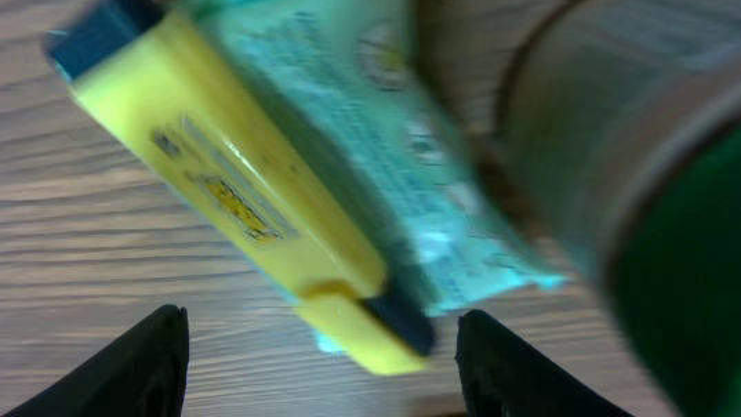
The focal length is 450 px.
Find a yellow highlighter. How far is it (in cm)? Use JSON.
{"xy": [157, 87], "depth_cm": 8.3}
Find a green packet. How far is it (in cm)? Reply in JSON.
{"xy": [301, 10], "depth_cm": 8.2}
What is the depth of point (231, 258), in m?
0.153
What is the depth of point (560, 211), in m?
0.084
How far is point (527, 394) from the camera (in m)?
0.064
